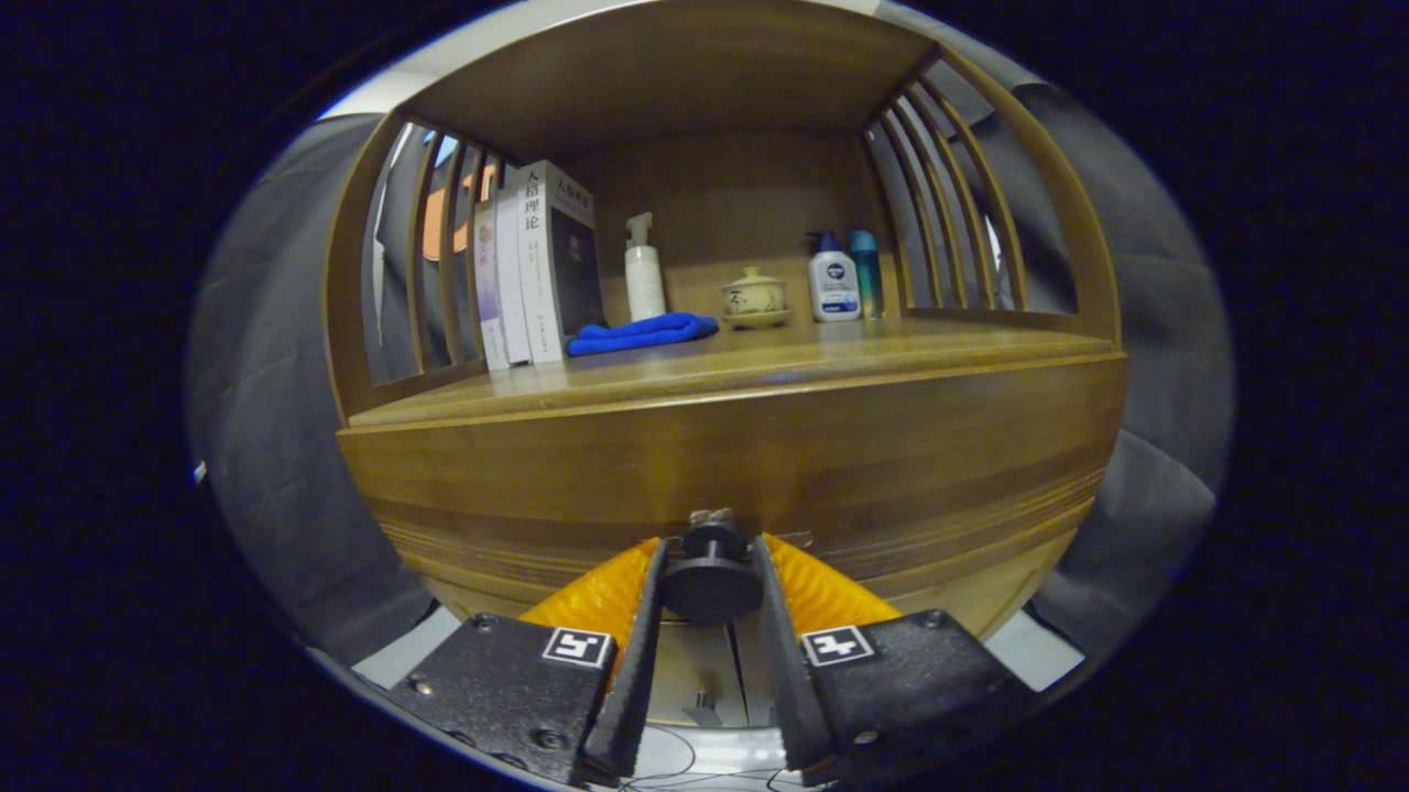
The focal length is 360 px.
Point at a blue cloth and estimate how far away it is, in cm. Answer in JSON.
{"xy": [673, 328], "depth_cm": 32.5}
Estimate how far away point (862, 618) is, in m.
0.071
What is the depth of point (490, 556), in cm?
15.3
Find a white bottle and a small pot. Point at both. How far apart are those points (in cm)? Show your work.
White bottle: at (643, 265), depth ≈ 39.4 cm
Small pot: at (755, 293), depth ≈ 37.1 cm
Offset across the image ≈ 14.1 cm
Depth offset = 39.4 − 37.1 = 2.3 cm
Total distance = √(offset across the image² + depth offset²) = √(14.1² + 2.3²) = 14.3 cm
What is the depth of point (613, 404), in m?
0.131
